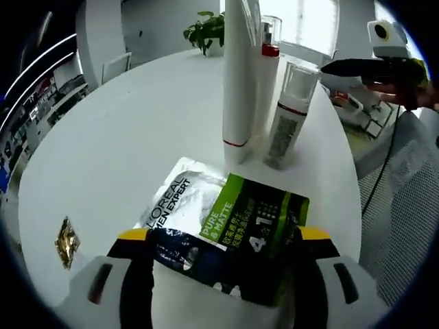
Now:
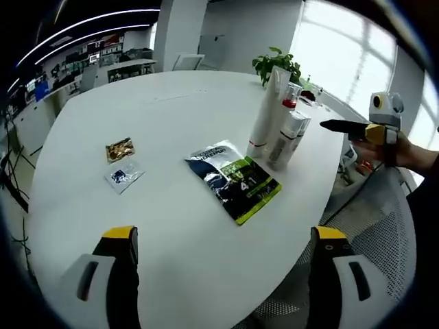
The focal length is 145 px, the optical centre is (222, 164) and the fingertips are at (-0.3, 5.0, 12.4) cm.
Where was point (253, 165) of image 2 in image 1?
[249, 187]
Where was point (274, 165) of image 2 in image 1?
[280, 162]
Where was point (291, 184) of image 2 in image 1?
[314, 180]
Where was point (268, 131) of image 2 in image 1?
[252, 111]
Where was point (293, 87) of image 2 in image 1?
[265, 21]
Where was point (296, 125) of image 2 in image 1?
[307, 85]
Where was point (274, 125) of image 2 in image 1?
[257, 96]
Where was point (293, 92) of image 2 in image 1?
[269, 29]
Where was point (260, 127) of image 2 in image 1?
[237, 112]
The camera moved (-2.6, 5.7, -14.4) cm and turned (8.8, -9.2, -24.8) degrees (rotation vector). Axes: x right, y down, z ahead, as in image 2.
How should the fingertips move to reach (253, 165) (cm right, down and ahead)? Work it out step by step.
Same point in image 1: (249, 187)
Lens distortion: small
Corrected for the turn = (249, 187) rotated by (-8.8, 9.2, 24.8) degrees = (257, 227)
Disparity in y = 227 - 165 = 62 px
Pixels from centre = 227 - 164 = 63 px
Depth = (focal length × move down - pixels from centre × move ahead) / disparity = (145 × 5.7 - 63 × (-14.4)) / 62 = (826.5 - (-907.2)) / 62 = 1733.7 / 62 = 28.0 cm
Right of the camera = (x - centre x) × depth / focal length = (253 - 222) × 28.0 / 145 = 6.0 cm
Down from the camera = (y - centre y) × depth / focal length = (165 - 164) × 28.0 / 145 = 0.2 cm
Offset = (right, down, depth) - fingertips = (6.0, 0.2, 28.0) - (-0.3, 5.0, 12.4) = (6.3, -4.8, 15.6) cm
Between the fingers? no
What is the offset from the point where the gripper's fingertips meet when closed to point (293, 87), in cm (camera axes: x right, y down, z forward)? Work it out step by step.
Same point in image 1: (265, 21)
Lens distortion: too large to triangulate
Estimated depth ≈ 23.2 cm
Right of the camera ≈ 13.8 cm
Down from the camera ≈ -15.1 cm
Offset = (right, down, depth) - fingertips = (13.8, -15.1, 23.2) - (-0.3, 5.0, 12.4) = (14.1, -20.1, 10.8) cm
Between the fingers? no
